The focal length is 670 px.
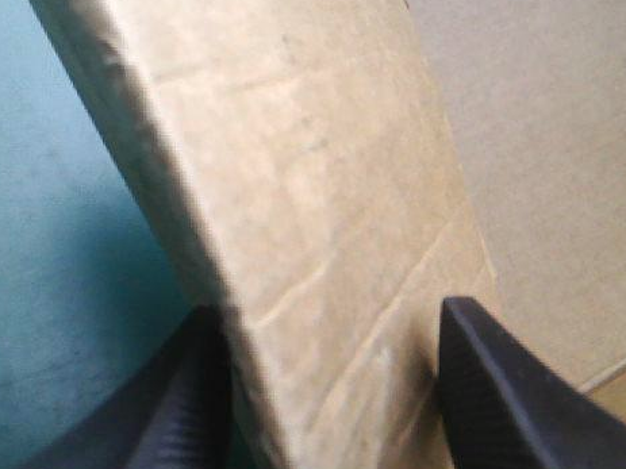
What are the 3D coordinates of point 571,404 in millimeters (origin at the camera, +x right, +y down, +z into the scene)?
(31, 20, 82)

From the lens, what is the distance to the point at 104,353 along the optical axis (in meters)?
0.227

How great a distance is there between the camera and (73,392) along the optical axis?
22.1 cm

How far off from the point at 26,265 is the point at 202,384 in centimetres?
15.1

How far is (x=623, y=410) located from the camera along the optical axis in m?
0.212

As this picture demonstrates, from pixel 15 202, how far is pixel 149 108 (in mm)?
171

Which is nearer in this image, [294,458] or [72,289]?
[294,458]

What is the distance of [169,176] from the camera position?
0.081m

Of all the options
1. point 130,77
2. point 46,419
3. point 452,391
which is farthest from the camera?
point 46,419

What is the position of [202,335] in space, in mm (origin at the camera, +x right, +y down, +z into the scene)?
(-17, 15, 103)

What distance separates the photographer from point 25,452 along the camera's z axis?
0.213m

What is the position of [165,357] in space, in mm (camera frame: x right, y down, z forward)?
(-21, 17, 98)

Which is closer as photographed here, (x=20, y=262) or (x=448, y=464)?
(x=448, y=464)

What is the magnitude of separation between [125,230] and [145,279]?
0.019 metres

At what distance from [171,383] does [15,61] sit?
0.195 m

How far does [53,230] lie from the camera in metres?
0.231

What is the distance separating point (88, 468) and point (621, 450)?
2.19 inches

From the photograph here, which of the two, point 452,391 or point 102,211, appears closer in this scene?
point 452,391

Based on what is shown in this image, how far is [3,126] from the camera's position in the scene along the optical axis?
0.236 meters

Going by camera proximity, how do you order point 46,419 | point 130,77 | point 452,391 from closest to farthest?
point 130,77, point 452,391, point 46,419

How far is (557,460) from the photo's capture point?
71mm

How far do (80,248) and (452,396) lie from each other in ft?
0.527

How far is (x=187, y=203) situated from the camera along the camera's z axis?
8.2 cm
